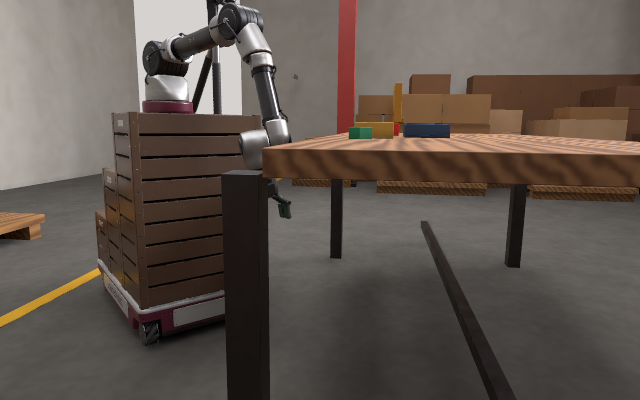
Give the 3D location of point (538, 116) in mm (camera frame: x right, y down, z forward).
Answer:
(3311, -1265, 6545)

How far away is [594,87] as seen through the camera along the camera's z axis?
6.375 m

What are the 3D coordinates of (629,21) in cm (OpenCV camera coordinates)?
(479.8, -276.7, 669.7)

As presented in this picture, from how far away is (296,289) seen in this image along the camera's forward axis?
7.172ft

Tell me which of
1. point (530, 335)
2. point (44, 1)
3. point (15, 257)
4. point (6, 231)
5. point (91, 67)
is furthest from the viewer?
point (91, 67)

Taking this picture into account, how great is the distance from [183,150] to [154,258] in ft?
1.319

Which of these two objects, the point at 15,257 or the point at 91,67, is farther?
the point at 91,67

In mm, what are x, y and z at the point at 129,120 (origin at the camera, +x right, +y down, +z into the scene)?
(-632, -264, 1434)

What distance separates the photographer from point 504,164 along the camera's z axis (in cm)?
67.1

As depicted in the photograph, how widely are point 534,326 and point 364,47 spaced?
6307 millimetres

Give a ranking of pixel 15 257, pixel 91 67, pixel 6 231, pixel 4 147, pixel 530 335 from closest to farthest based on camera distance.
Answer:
pixel 530 335 → pixel 15 257 → pixel 6 231 → pixel 4 147 → pixel 91 67

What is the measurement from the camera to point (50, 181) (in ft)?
19.936

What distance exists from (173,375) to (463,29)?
23.366 ft

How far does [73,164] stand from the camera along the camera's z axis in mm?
6523

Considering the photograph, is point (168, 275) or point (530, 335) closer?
point (168, 275)

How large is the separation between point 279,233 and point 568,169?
9.060 ft

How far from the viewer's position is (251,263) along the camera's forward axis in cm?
80.4

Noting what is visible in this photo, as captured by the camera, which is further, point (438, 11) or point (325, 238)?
point (438, 11)

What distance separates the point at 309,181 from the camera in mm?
5868

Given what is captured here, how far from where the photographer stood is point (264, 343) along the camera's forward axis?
859mm

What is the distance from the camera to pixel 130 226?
5.125 ft

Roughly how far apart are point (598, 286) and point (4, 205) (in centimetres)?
507.6

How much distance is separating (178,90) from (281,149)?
3.335 ft
